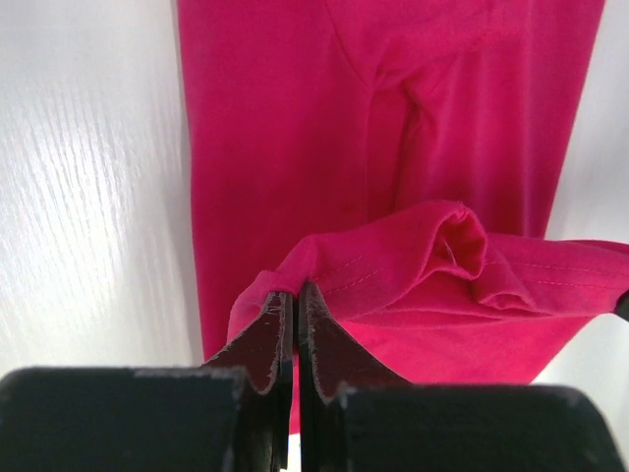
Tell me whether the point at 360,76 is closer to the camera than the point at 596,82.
yes
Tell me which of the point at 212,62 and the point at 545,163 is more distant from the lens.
the point at 545,163
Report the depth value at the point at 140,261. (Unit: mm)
about 197 millimetres
